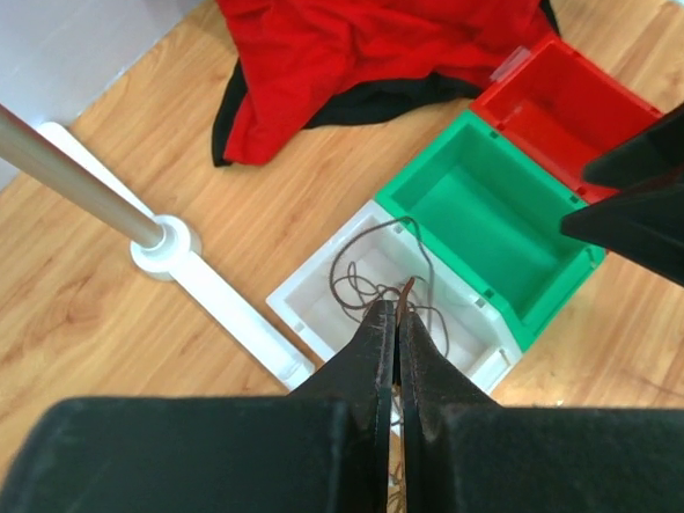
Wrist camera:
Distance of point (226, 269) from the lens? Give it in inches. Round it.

About 19 in.

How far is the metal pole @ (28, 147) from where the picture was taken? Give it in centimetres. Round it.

About 30 cm.

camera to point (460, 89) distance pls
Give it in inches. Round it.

About 20 in.

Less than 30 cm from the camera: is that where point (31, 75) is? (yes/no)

No.

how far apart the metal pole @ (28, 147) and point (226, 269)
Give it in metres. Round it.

About 0.22 m.

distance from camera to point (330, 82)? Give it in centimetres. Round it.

About 51 cm.

